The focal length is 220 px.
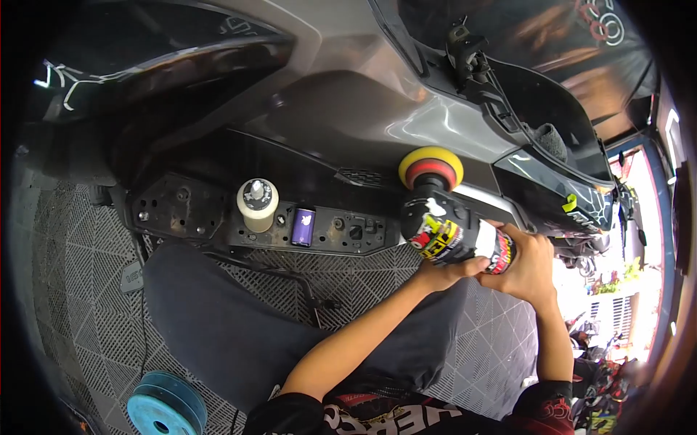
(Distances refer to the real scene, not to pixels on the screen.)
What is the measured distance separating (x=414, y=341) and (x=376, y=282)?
1.299 feet

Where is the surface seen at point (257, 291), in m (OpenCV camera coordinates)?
(-0.285, 0.228, 0.626)

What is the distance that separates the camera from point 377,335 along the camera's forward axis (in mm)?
307

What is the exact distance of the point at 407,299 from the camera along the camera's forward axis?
1.016 ft

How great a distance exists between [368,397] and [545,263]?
0.343 m

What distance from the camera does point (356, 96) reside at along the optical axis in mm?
237

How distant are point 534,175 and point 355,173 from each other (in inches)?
12.44

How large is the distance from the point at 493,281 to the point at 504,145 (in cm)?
20.3

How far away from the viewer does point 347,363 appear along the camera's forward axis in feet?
0.953

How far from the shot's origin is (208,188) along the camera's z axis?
334mm

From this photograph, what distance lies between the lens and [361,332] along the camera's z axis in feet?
0.976

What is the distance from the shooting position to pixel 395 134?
0.903 ft

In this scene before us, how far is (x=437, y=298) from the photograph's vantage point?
47.1cm

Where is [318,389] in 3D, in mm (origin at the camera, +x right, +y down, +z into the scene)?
(-46, 255, 258)

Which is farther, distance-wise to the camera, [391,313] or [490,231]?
[391,313]

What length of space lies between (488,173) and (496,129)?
2.82 inches

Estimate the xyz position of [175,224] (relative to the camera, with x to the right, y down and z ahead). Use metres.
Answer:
(-0.258, 0.010, 0.259)

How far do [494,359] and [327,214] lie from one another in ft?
5.028

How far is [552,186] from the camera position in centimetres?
27.6
